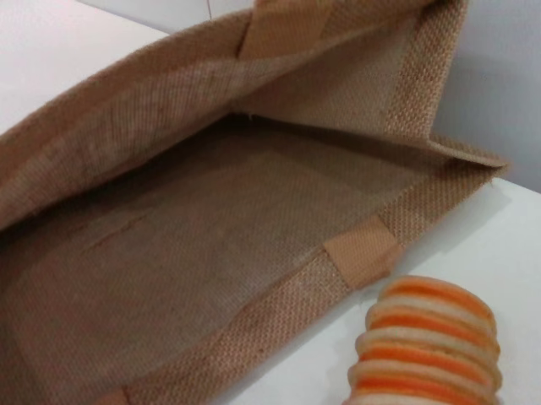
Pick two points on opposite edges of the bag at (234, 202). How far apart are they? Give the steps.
Physical size ≈ 13.9 cm
Edges: (146, 47), (305, 327)
Apparent size = √((305 - 146)² + (327 - 47)²) = 322 px
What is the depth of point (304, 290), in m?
0.249
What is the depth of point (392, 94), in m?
0.241
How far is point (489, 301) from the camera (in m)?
0.240
